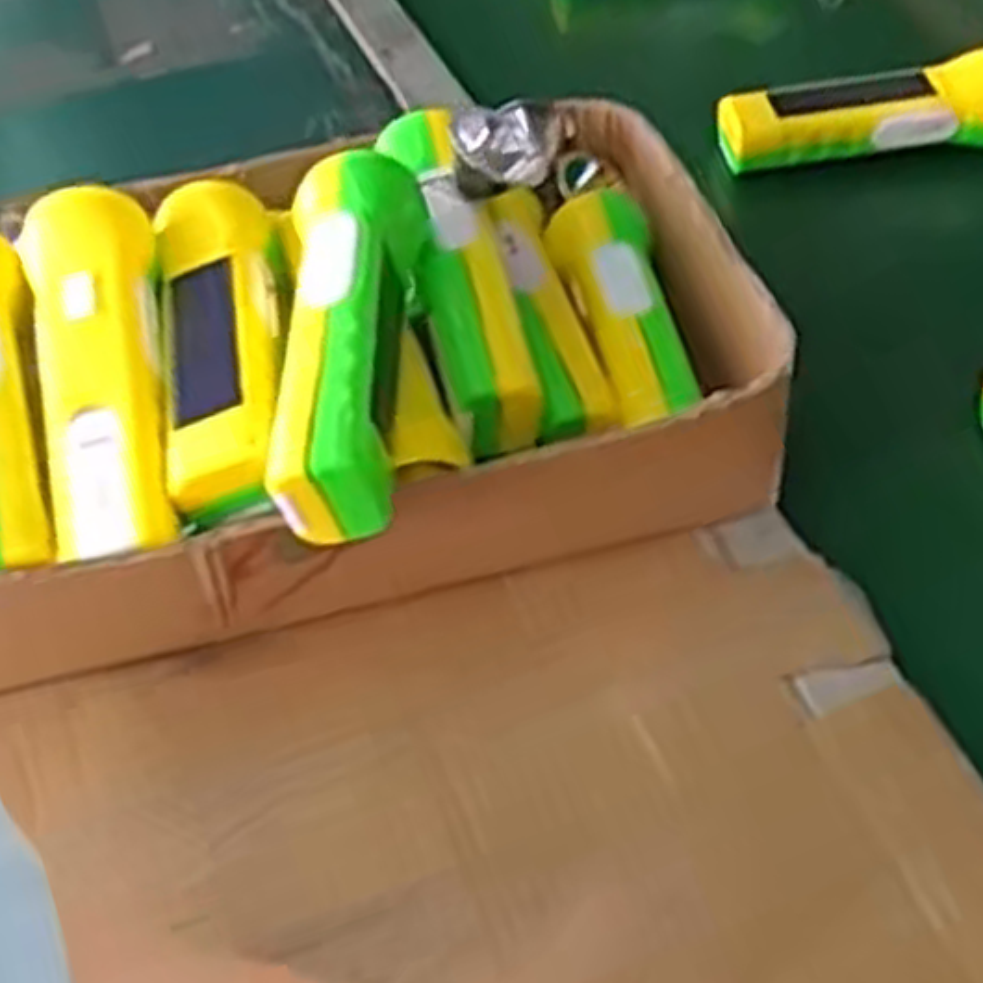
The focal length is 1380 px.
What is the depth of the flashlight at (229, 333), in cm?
53.6
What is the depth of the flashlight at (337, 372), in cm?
50.9
